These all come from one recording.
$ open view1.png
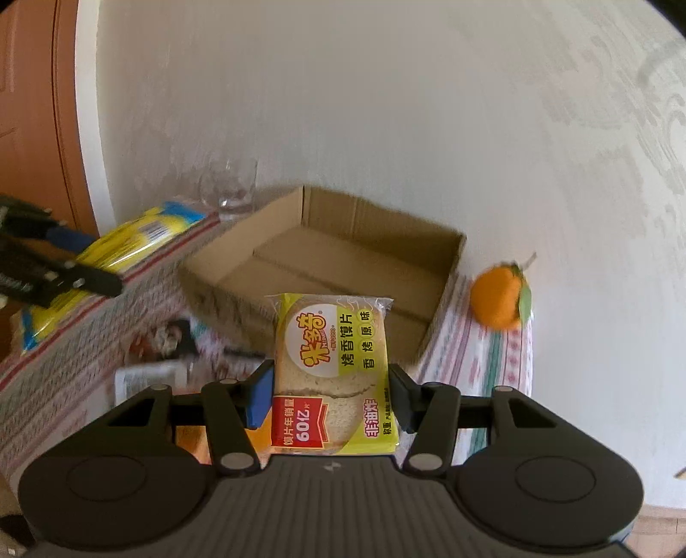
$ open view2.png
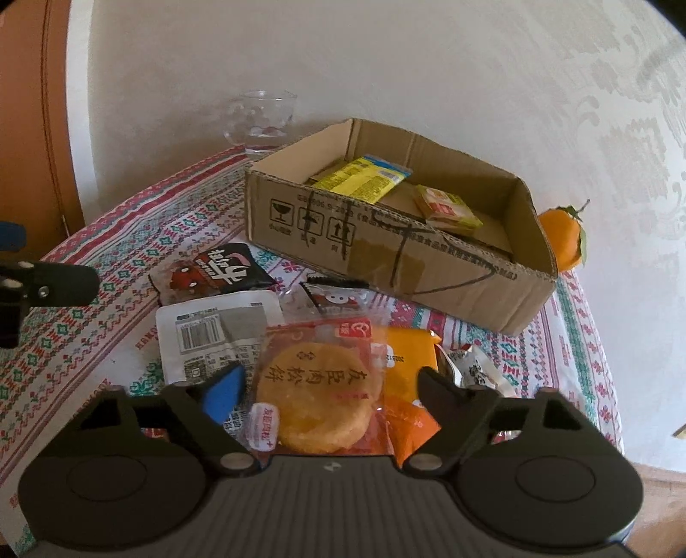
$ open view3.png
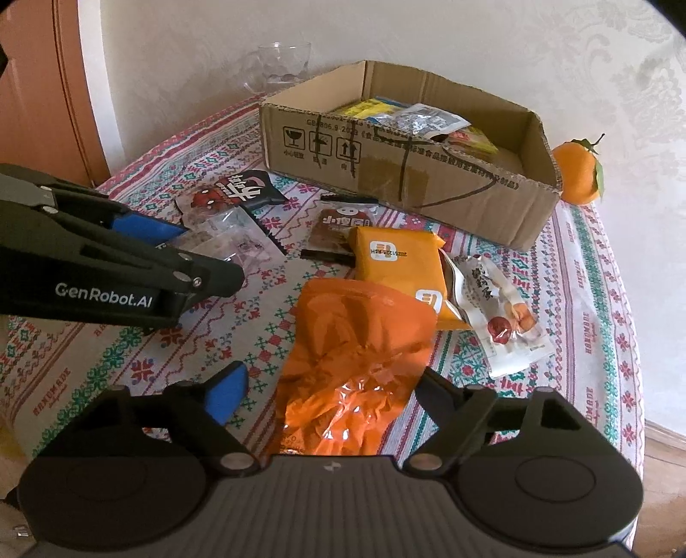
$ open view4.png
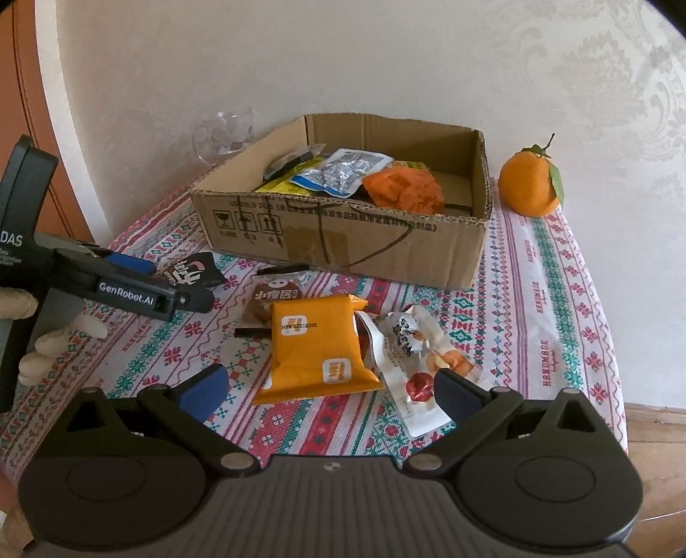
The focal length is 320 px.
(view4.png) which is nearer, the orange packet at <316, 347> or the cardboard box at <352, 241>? the orange packet
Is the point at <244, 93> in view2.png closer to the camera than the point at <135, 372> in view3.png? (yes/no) no
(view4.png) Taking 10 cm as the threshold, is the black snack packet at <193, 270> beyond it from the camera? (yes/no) yes
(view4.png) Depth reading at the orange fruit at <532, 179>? 29.8 cm
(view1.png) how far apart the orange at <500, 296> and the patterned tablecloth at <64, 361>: 52.1 cm
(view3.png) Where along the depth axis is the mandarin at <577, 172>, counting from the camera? 28.1 cm
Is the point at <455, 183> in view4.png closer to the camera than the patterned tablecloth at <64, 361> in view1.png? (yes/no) no
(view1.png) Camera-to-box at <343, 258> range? 44.7 cm
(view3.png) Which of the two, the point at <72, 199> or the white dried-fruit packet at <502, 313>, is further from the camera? the white dried-fruit packet at <502, 313>
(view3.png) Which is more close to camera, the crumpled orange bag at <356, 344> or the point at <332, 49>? the crumpled orange bag at <356, 344>
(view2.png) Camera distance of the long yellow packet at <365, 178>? 34.1 cm
